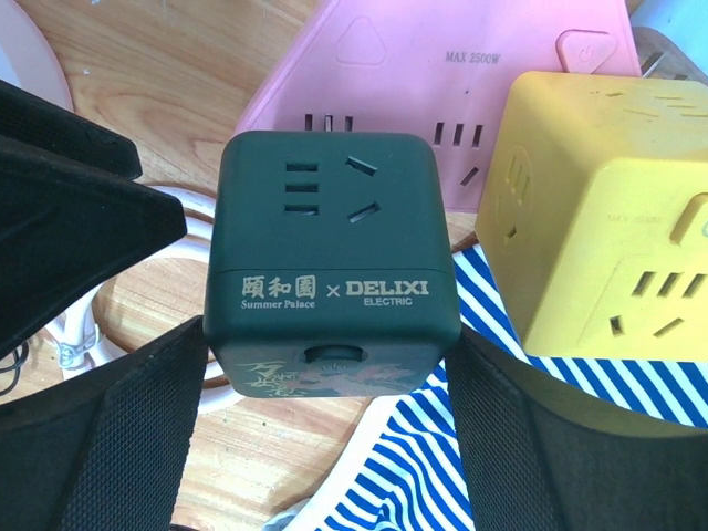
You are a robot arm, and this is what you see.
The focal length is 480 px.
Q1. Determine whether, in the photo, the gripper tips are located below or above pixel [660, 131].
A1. Below.

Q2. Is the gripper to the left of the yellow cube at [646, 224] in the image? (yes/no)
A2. Yes.

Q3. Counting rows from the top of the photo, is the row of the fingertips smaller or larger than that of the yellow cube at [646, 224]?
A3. Larger.

